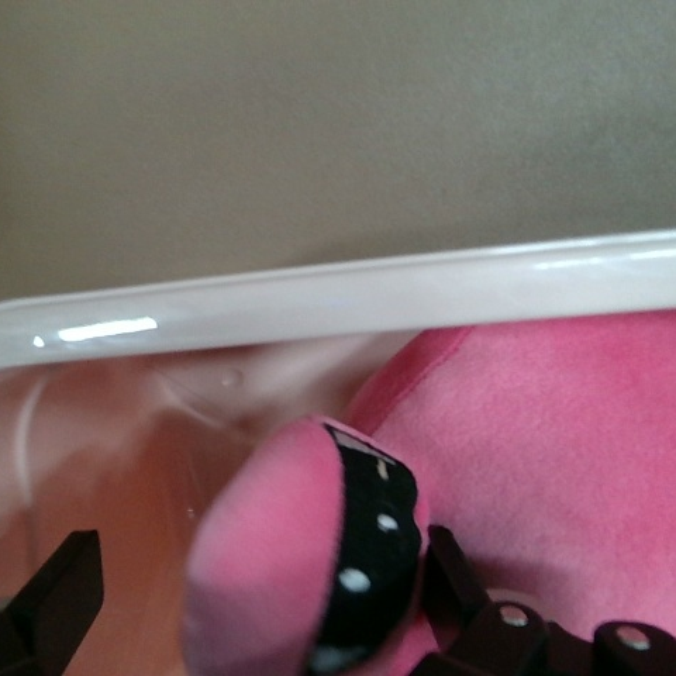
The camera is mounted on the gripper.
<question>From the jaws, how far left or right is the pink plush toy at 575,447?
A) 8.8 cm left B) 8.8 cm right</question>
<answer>B)</answer>
